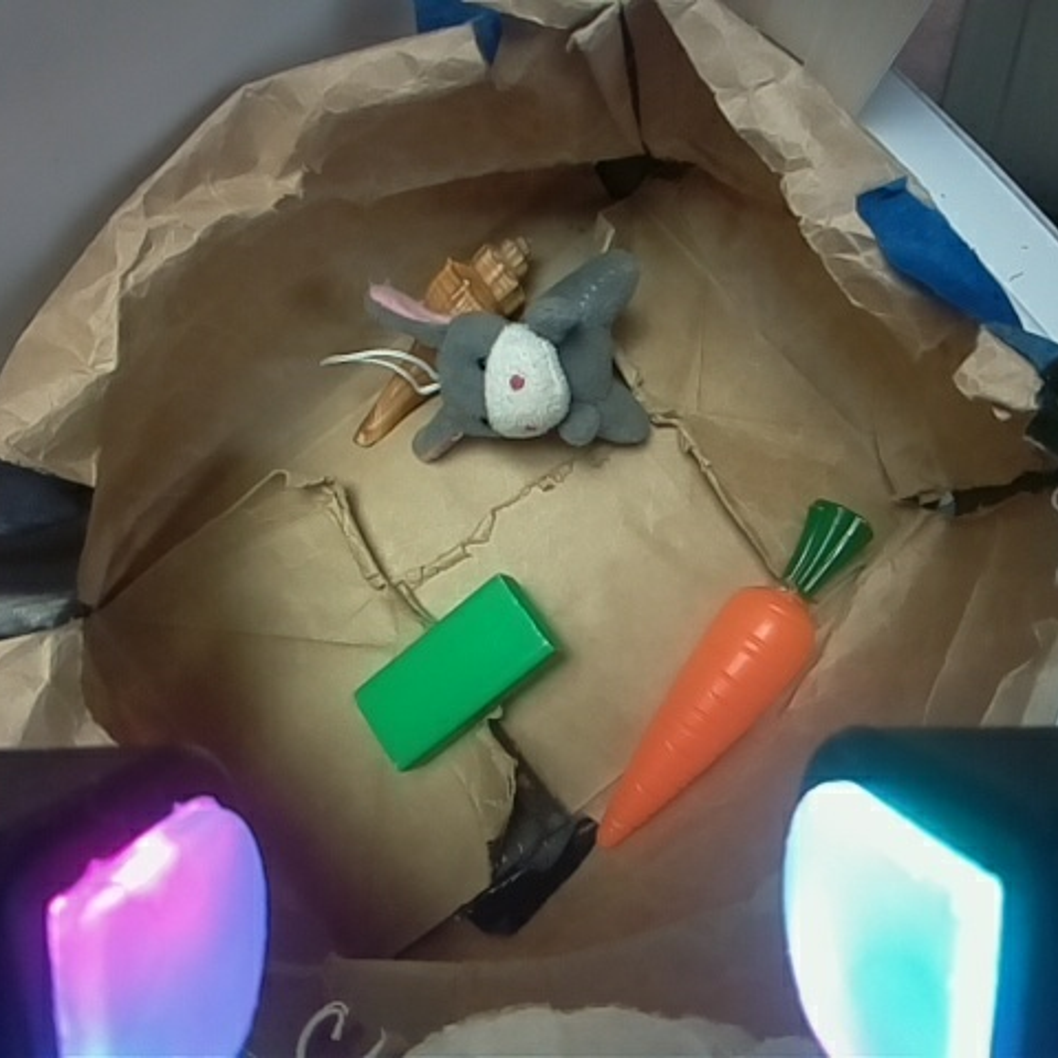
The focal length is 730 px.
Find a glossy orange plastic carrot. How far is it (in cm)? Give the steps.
Location: (721, 688)
Opposite edges: (605, 845), (857, 516)
Span in pixels = sqrt((857 - 605)^2 + (845 - 516)^2) = 414 px
True span ≈ 12.9 cm
Distance from the camera = focal length * true span / span in pixels = 730 * 12.9 / 414 = 22.7 cm
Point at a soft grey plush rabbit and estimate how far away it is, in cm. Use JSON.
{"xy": [532, 378], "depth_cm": 20.4}
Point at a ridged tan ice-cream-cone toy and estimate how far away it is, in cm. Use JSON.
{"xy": [477, 278], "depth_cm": 23.5}
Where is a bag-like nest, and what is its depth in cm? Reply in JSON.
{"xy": [186, 289], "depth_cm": 18.6}
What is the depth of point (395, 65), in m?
0.170
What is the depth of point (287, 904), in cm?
23.0
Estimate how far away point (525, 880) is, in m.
0.229
